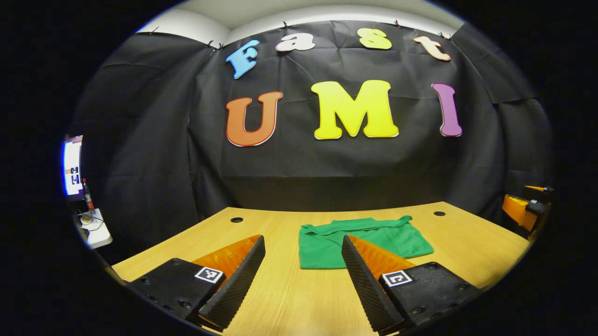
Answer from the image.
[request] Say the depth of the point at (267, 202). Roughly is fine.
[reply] About 608 millimetres.
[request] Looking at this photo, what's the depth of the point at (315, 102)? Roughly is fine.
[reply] About 560 millimetres.
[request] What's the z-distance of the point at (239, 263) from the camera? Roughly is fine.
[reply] About 77 millimetres.
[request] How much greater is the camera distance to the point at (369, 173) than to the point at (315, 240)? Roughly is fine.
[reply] About 151 millimetres.
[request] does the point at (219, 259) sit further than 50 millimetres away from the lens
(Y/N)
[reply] Y.
